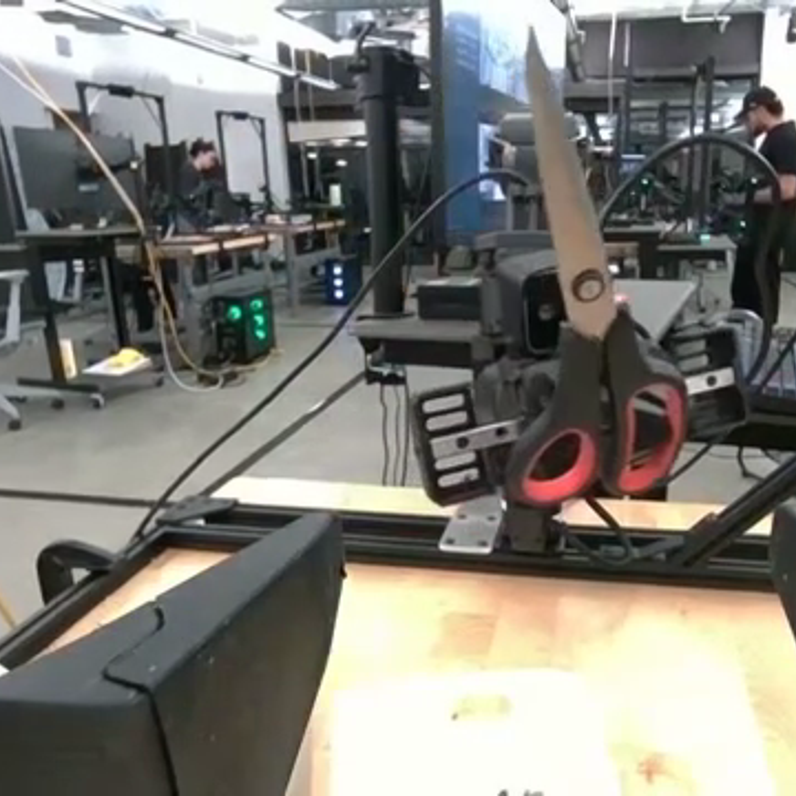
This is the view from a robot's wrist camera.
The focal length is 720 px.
**Along the approach direction, how far is the scissors past the fingertips in millimeters? Just the number.**
153

**How far is the scissors displaced sideways from the gripper fingers in millimeters? Just the number. Use signs: + is left.**
-39

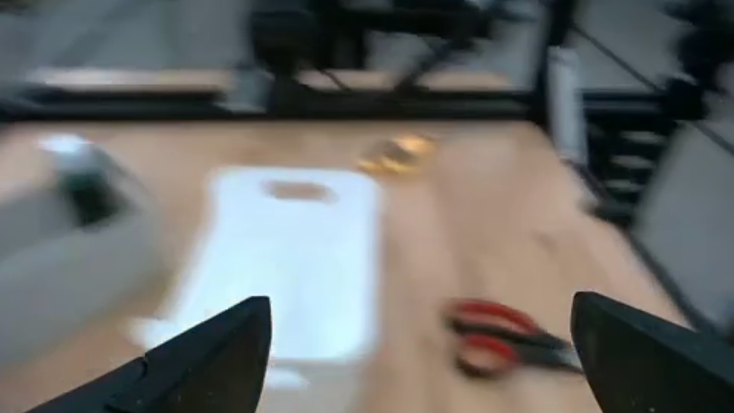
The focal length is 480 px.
**Along the approach direction, how far is the bottle @ (82, 168) past the fingertips in millimeters? Just the number.**
298

**How far is the bottle @ (82, 168) displaced sideways from the gripper fingers in millimeters? Just the number. Count left as positive.**
+258

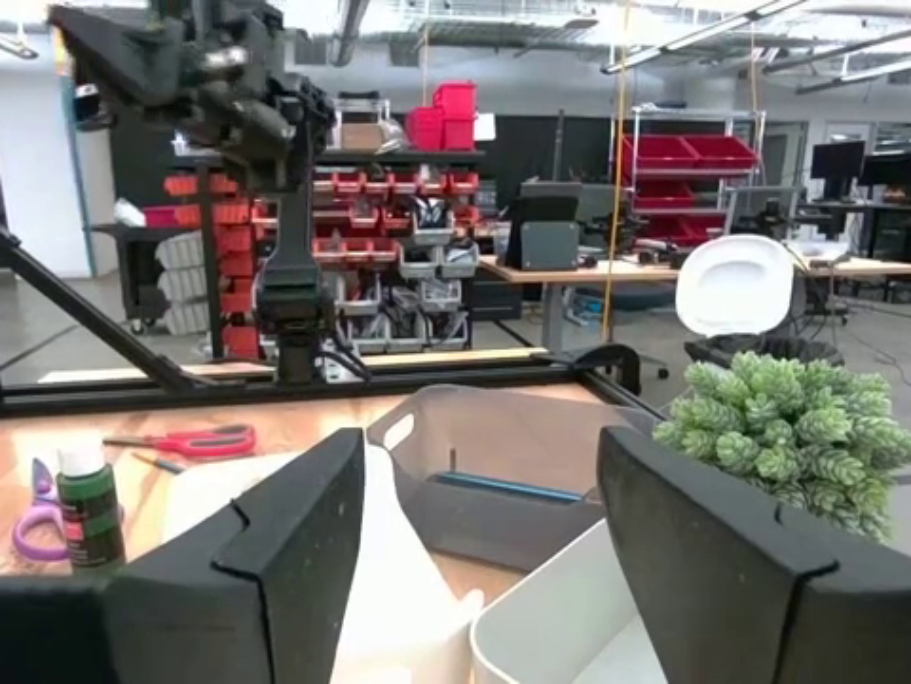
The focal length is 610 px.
**Along the approach direction, how far is the round green spiky plant past the fingertips in millimeters? Just the number.**
235

**How far is the round green spiky plant displaced sideways from the gripper fingers in millimeters? Just the number. Use signs: + is left.**
-213

